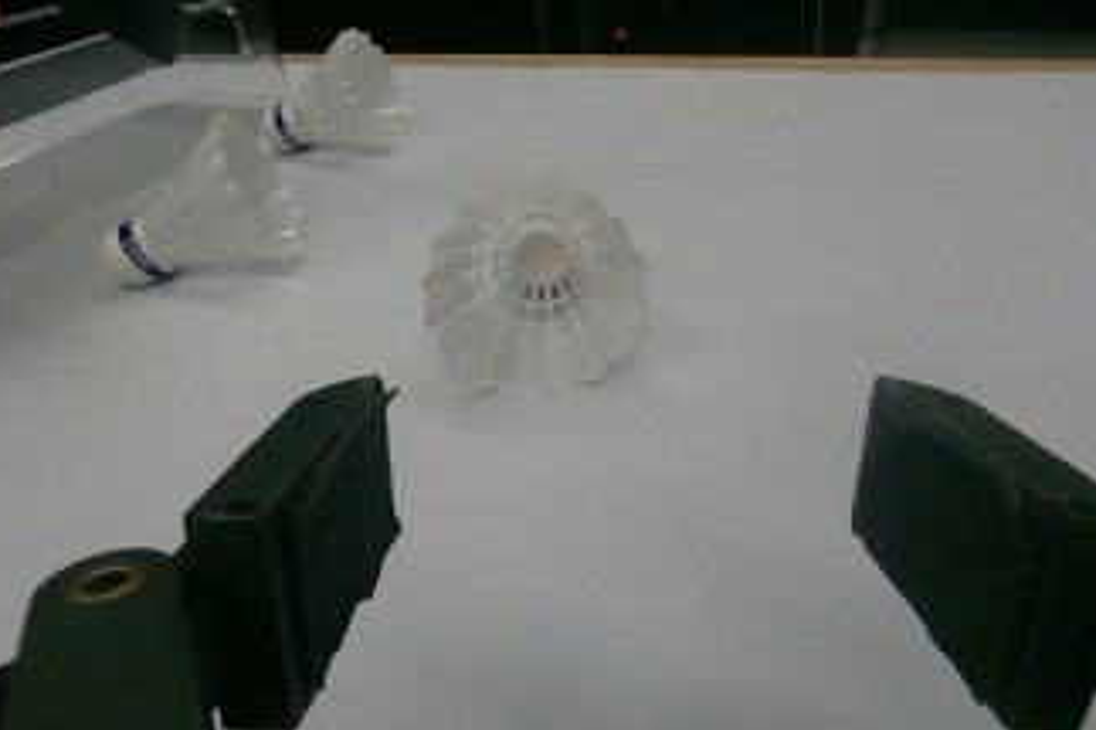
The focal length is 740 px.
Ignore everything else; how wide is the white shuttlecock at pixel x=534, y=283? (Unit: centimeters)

Somewhere near 6.3 centimeters.

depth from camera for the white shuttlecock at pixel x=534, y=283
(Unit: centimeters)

Maybe 22.5 centimeters.

